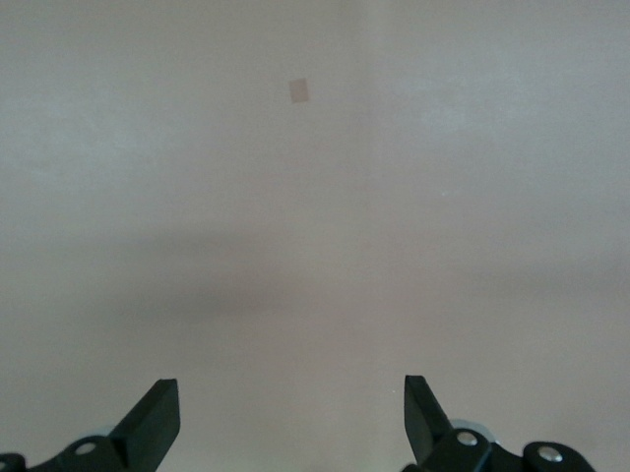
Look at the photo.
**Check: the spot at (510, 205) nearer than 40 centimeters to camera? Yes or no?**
No

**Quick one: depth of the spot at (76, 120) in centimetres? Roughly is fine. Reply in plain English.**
Around 52 centimeters.

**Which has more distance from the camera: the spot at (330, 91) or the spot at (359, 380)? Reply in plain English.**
The spot at (359, 380).

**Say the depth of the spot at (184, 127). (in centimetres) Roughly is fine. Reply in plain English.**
Looks like 52 centimeters.

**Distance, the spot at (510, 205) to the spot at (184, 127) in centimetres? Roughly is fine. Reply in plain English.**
Close to 46 centimeters.

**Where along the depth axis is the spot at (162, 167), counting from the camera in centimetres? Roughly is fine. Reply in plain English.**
Somewhere near 53 centimeters.

